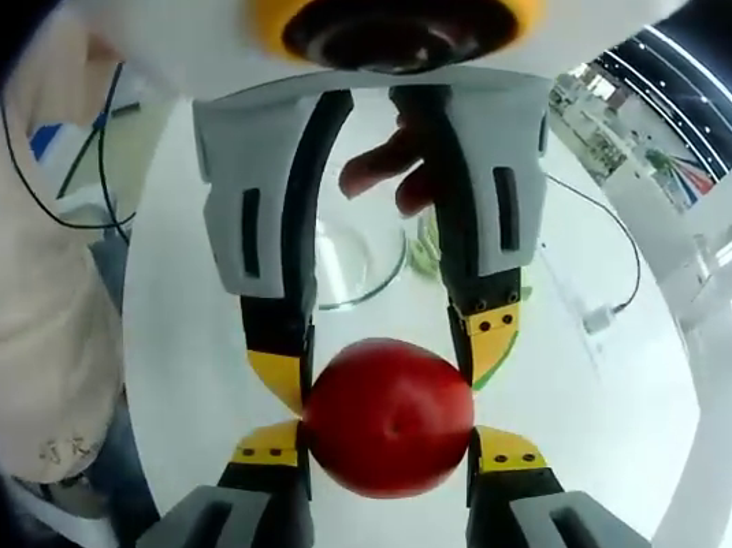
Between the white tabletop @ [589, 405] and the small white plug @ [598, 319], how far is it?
0.138 m
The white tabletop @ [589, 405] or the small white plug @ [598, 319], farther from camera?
the small white plug
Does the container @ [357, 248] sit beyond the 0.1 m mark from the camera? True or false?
true
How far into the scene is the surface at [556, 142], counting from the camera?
0.827 m
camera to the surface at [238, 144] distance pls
0.068 m
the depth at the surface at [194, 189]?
0.311 m
